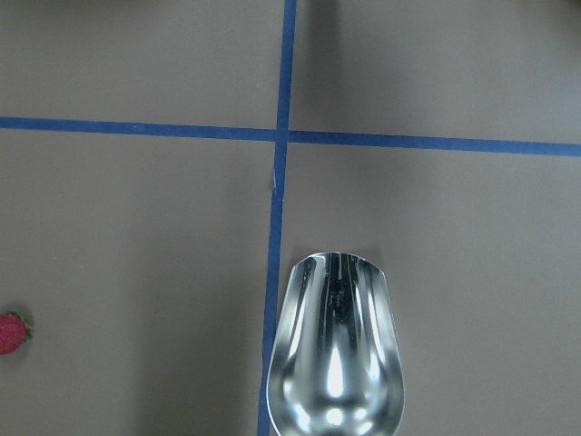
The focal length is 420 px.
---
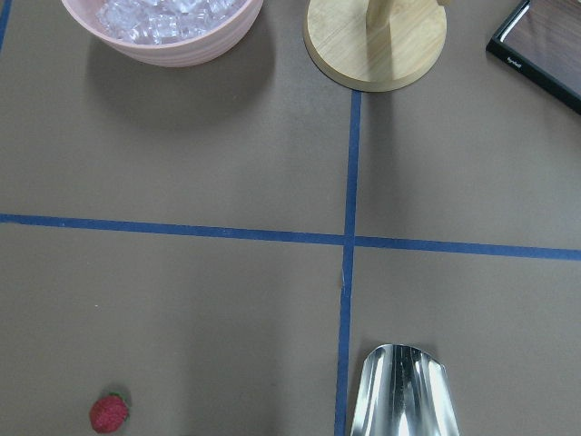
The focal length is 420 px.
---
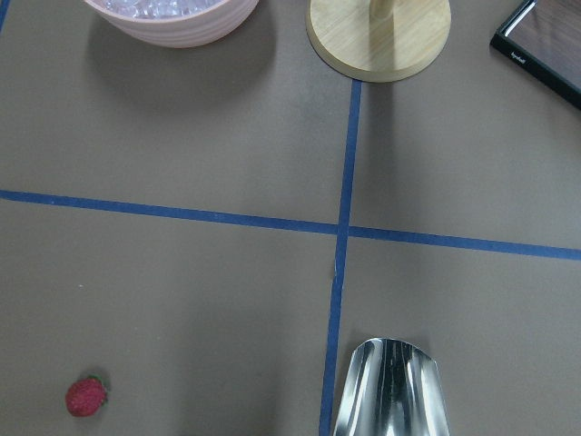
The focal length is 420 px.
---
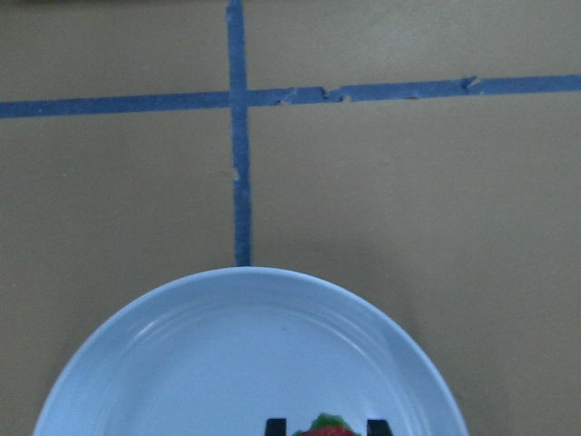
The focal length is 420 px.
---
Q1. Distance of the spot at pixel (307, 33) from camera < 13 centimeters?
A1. no

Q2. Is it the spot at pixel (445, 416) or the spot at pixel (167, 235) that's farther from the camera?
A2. the spot at pixel (167, 235)

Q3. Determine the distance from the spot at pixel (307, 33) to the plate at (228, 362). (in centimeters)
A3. 18.9 centimeters

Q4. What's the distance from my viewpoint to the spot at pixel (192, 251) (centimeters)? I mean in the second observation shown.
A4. 42.1 centimeters

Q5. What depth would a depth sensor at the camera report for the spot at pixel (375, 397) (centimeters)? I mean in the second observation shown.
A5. 38.1 centimeters

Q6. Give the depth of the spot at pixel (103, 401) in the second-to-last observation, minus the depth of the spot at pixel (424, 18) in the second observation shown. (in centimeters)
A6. -7.1 centimeters

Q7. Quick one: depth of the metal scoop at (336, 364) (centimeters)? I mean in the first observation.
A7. 32.2 centimeters

